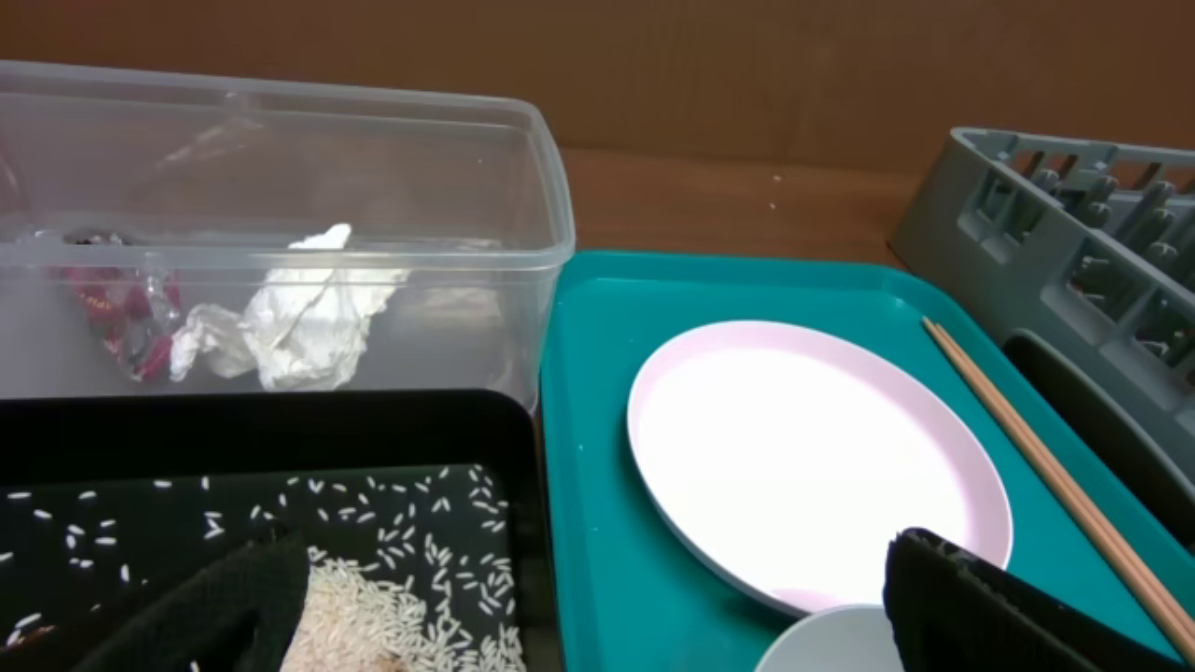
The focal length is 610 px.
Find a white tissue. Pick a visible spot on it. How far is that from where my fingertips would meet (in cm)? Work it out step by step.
Where the fingertips would meet: at (594, 552), depth ≈ 9.5 cm
White tissue: at (301, 329), depth ≈ 25.5 cm
Forward = object depth - fingertip depth = 25.5 - 9.5 = 16.0 cm
Right of the fingertips ≈ -12.5 cm
Down from the fingertips ≈ -3.7 cm
Total distance = √(forward² + right² + down²) = √(16.0² + (-12.5)² + (-3.7)²) = 20.6 cm
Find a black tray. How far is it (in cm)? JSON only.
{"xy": [254, 441], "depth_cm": 25.7}
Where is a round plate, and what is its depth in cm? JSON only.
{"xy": [803, 450], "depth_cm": 32.1}
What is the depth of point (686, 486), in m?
0.293
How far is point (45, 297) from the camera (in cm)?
21.8
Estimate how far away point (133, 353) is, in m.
0.240
